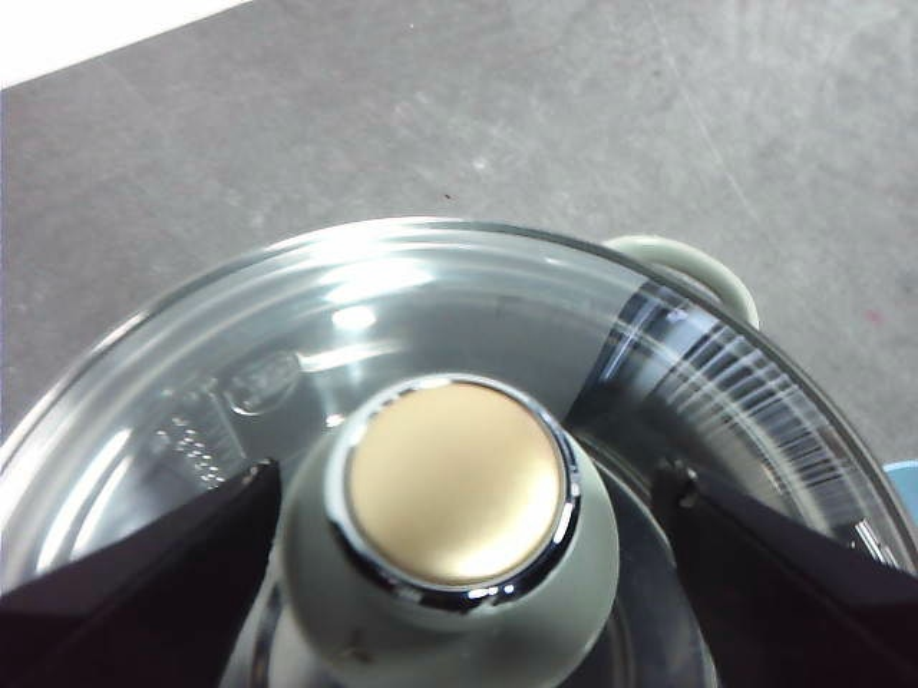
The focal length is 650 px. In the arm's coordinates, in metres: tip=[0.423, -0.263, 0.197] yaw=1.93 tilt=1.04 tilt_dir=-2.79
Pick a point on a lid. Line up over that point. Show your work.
Lid: at (432, 308)
Spot straight below the gripper: (469, 476)
Error right in the picture ≈ -0.011 m
Error up in the picture ≈ 0.092 m
Picture right, in the arm's axes = (cos(yaw), sin(yaw)) = (cos(1.93), sin(1.93)) = (-0.352, 0.936)
Picture up, in the arm's axes = (-sin(yaw), cos(yaw)) = (-0.936, -0.352)
Move = error right * picture right + error up * picture up = -0.011 * (-0.352, 0.936) + 0.092 * (-0.936, -0.352) = (-0.082, -0.043) m
New position = tip + move = (0.423, -0.263) + (-0.082, -0.043) = (0.341, -0.306) m
Length of the move = sqrt((-0.082)^2 + (-0.043)^2) = 0.093 m
Lined up before the move (within 0.02 m)? 0.093 >= 0.02, so no
